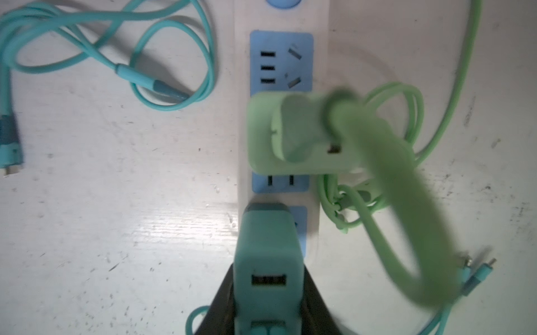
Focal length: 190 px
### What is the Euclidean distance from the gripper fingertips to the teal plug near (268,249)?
3.1 centimetres.

